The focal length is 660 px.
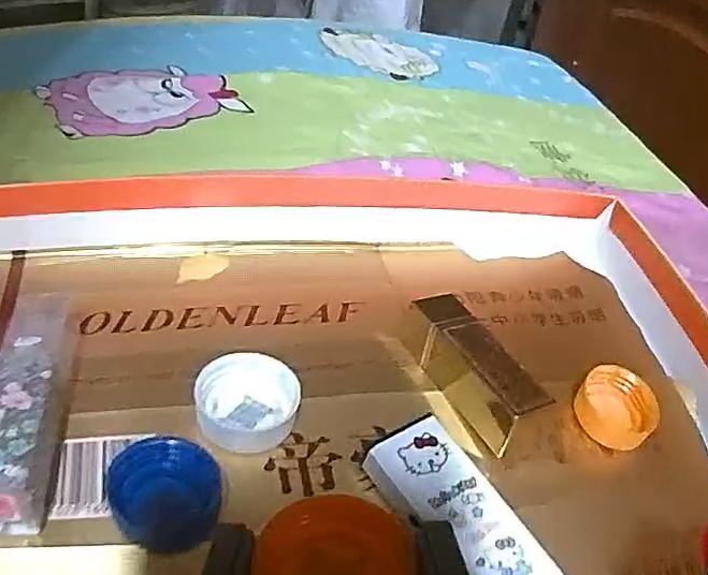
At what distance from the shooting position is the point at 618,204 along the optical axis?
11.33 inches

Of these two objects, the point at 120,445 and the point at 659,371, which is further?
the point at 659,371

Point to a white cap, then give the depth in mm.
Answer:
(246, 400), 182 mm

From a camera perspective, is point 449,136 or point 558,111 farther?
point 558,111

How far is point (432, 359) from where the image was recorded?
0.710 ft

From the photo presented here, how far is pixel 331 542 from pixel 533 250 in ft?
0.682

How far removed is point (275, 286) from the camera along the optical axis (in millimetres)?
247

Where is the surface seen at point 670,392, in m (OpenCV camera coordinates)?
(0.125, 0.038, 0.236)

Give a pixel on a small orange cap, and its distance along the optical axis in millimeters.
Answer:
[617,406], 210 millimeters

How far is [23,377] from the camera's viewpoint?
0.548 feet

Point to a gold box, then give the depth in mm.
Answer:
(480, 368), 198 mm

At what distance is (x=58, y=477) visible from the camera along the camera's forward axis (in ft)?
0.539

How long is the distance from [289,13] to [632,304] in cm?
122.9

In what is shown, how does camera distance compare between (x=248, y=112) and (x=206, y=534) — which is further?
(x=248, y=112)

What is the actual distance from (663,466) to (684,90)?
70.2cm

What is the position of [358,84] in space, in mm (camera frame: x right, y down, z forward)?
(3, -135, 424)

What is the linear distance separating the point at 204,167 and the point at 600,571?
0.812ft

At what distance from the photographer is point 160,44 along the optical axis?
44.6 centimetres

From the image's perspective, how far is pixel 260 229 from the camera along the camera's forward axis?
0.852 feet

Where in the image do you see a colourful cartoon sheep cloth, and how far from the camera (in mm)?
(239,105), 374 mm

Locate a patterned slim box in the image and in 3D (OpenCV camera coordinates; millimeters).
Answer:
(20, 411), at (-89, 31, 157)

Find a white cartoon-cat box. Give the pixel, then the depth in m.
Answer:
[480, 534], 0.162 m

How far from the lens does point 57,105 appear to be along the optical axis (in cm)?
35.2
